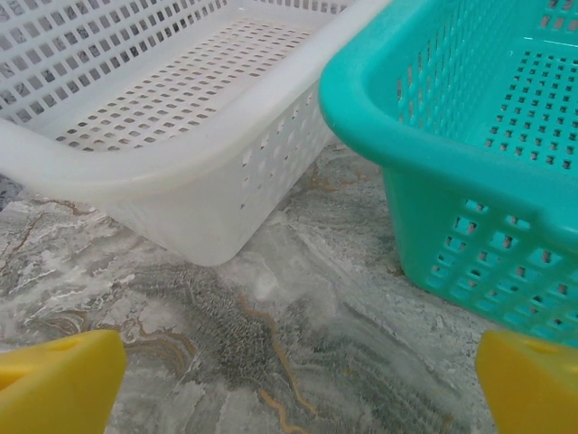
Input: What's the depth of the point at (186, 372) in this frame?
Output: 6.0 inches.
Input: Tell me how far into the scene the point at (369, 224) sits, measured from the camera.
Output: 7.7 inches.
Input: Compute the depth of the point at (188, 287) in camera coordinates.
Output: 7.0 inches.
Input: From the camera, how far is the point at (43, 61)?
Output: 10.0 inches.
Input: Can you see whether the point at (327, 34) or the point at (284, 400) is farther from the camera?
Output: The point at (284, 400).
